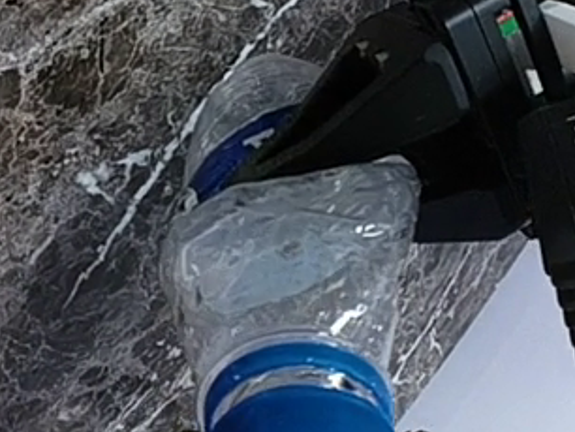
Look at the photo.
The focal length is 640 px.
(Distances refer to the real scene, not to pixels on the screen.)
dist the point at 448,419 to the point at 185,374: 16.7 inches
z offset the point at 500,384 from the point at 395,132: 22.5 inches
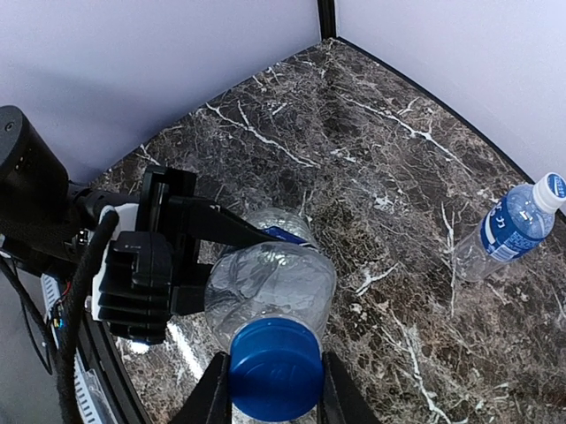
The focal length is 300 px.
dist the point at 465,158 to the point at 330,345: 14.6 inches
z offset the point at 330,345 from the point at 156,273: 10.2 inches
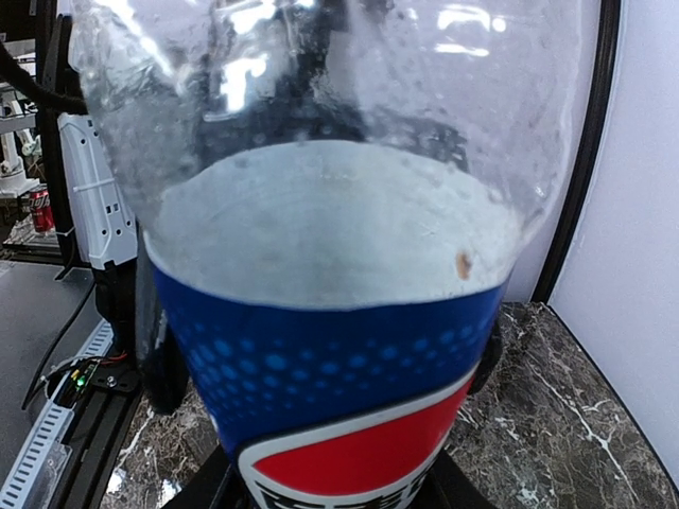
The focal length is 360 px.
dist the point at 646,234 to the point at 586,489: 15.8 inches
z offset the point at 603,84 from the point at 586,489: 7.7 inches
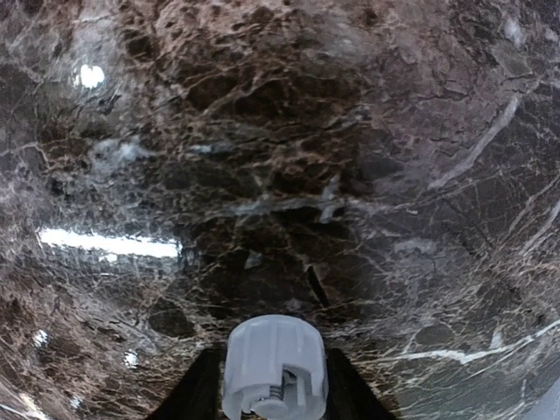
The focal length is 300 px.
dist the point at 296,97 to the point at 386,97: 0.9 inches
